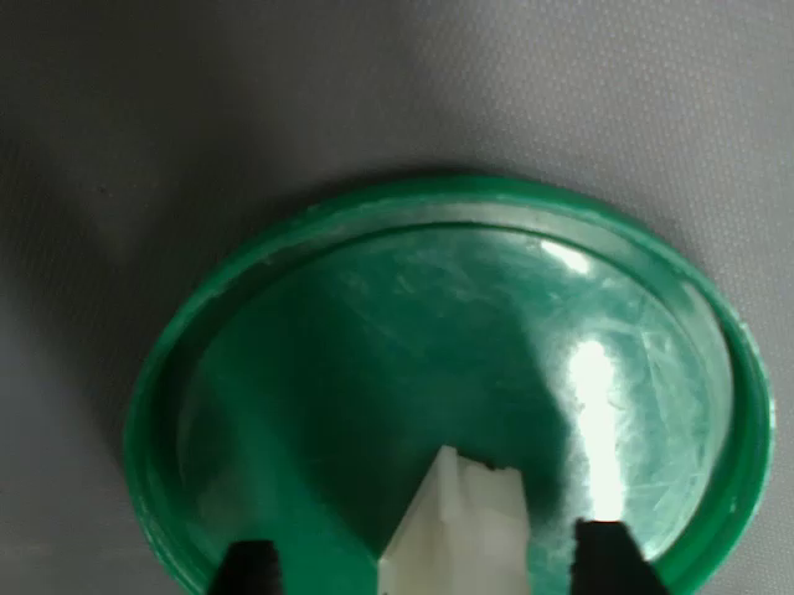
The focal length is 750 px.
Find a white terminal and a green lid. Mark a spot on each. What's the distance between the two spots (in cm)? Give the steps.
White terminal: pixel (459, 542), depth ≈ 9.1 cm
Green lid: pixel (503, 321), depth ≈ 9.8 cm
Offset in the image plane ≈ 2.7 cm
Depth offset = 9.8 − 9.1 = 0.7 cm
Total distance = √(offset in the image plane² + depth offset²) = √(2.7² + 0.7²) = 2.8 cm
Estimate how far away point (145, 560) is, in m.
0.123
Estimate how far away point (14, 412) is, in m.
0.109
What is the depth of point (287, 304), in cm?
9.6
